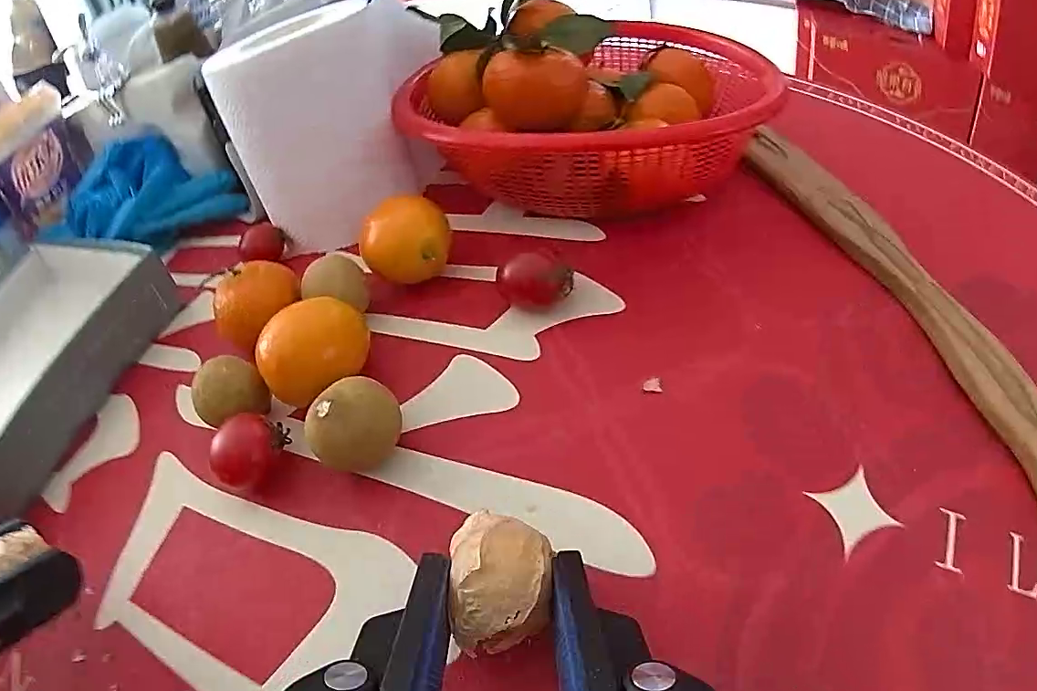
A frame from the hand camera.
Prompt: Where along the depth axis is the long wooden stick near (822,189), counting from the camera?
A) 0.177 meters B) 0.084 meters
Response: A

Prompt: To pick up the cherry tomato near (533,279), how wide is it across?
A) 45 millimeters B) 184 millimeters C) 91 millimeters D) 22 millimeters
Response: D

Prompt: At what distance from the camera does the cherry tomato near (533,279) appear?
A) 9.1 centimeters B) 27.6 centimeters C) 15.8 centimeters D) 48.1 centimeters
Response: C

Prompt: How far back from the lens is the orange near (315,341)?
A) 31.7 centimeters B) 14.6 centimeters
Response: B

